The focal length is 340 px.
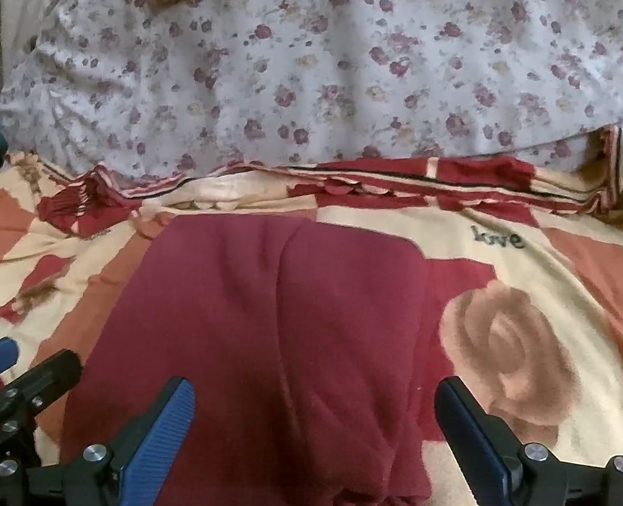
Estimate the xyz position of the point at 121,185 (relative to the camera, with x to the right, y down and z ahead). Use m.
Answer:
(-0.307, -0.117, 0.493)

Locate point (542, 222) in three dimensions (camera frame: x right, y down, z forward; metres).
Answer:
(0.260, -0.041, 0.325)

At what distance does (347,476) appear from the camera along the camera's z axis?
0.320ft

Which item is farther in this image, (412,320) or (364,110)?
(364,110)

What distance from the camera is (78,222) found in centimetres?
44.8

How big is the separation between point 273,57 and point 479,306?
0.392 metres

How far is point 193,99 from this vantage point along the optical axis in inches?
17.61

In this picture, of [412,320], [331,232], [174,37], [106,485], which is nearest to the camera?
[106,485]

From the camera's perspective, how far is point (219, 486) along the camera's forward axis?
0.381ft

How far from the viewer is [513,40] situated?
34.6 centimetres

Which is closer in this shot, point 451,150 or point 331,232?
point 331,232

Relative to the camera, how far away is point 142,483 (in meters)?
0.062

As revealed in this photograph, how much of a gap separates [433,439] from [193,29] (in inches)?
22.49

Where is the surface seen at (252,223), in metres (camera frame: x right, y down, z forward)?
(-0.042, -0.021, 0.243)

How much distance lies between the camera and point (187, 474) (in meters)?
0.120

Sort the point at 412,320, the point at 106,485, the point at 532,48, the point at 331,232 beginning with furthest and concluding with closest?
the point at 532,48
the point at 331,232
the point at 412,320
the point at 106,485

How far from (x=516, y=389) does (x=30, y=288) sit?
51.8 centimetres

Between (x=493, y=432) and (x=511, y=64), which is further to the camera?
(x=511, y=64)

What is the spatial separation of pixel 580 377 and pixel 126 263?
0.438 meters

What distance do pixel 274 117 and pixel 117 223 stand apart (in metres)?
0.268

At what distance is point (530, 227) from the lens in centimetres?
31.6

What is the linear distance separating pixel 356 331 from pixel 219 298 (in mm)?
80

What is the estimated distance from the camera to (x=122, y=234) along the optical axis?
0.411m
